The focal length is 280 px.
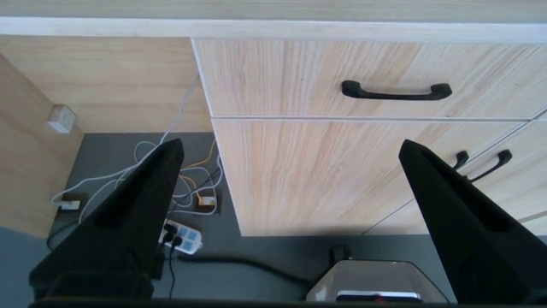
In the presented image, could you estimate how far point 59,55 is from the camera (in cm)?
78.8

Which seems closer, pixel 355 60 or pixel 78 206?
pixel 355 60

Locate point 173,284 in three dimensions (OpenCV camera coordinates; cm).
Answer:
(-31.2, 40.9, 89.6)

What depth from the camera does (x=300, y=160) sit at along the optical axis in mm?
466

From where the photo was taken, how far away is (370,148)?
0.441 meters

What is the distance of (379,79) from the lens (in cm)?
30.8

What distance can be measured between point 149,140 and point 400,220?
0.924 metres

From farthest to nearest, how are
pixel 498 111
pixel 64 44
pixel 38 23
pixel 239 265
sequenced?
pixel 239 265 > pixel 64 44 > pixel 498 111 > pixel 38 23

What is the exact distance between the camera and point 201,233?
96.0cm

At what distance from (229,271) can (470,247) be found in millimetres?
928

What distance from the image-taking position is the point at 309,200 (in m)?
0.643

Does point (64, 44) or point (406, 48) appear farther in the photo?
point (64, 44)

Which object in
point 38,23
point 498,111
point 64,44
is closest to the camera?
point 38,23

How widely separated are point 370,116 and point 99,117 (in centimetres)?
100.4

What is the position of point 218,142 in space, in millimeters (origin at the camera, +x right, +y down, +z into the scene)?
(-77, -19, 406)

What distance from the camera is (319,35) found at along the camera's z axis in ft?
0.832

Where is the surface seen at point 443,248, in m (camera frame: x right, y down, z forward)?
(0.061, 0.033, 0.100)

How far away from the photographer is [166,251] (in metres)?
0.929

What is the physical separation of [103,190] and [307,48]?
39.30 inches

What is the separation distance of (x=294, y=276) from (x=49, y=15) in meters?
0.892

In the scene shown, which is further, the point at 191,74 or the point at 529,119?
the point at 191,74

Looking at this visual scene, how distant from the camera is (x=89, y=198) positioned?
984 millimetres

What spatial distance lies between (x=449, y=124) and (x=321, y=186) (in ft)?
0.834
